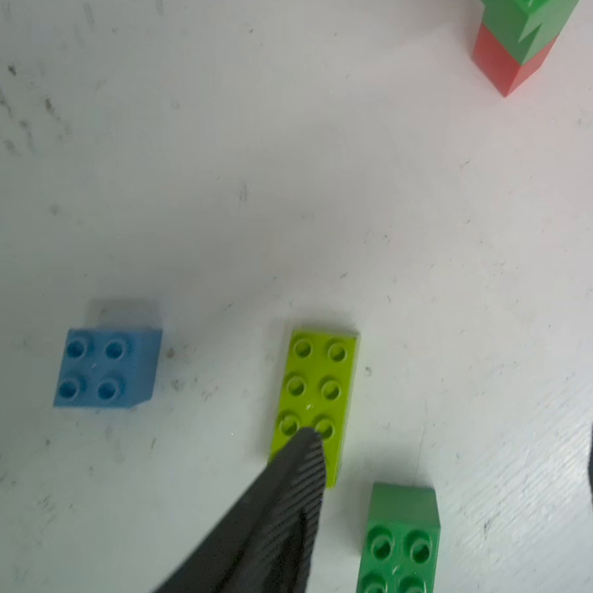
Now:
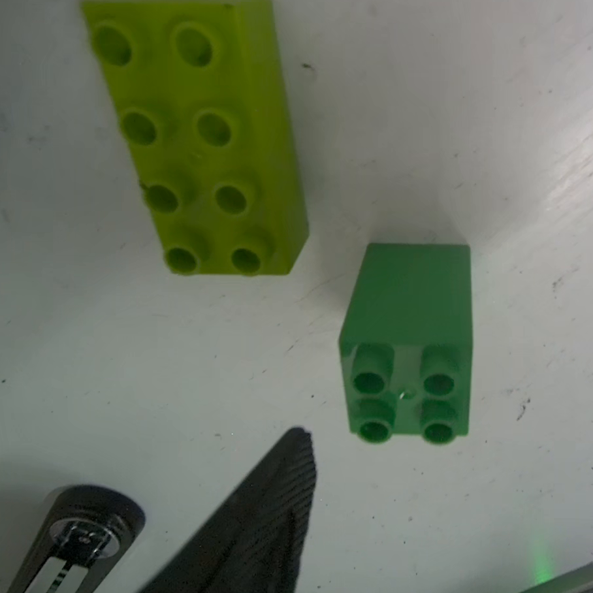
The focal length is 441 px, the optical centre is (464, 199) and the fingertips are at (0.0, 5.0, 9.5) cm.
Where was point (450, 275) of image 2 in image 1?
[425, 501]
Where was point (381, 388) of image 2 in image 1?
[385, 557]
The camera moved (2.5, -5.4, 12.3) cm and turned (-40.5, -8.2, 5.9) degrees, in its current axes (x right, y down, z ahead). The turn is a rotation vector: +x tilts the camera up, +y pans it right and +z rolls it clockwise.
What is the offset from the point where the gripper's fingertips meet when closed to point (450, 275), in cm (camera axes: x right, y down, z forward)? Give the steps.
Same point in image 1: (425, 501)
Lens distortion: small, but non-square pixels can throw off triangulation
Estimated depth: about 12.3 cm
Right of the camera = (x - centre x) * depth / focal length = (450 - 464) * 12.3 / 441 = -0.4 cm
Down from the camera = (y - centre y) * depth / focal length = (275 - 199) * 12.3 / 441 = 2.1 cm
From the fingertips = (right, down, depth) - fingertips = (-0.4, 2.1, 12.3) - (0.0, 5.0, 9.5) = (-0.4, -2.9, 2.8) cm
Is that point where the fingertips would close? no
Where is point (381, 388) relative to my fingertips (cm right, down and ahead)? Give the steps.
Same point in image 1: (385, 557)
Lens distortion: small, but non-square pixels can throw off triangulation
Estimated depth: about 10.3 cm
Right of the camera: about -1.9 cm
Down from the camera: about 4.1 cm
From the fingertips = (right, down, depth) - fingertips = (-1.9, 4.1, 10.3) - (0.0, 5.0, 9.5) = (-1.9, -0.9, 0.8) cm
Is that point where the fingertips would close? maybe
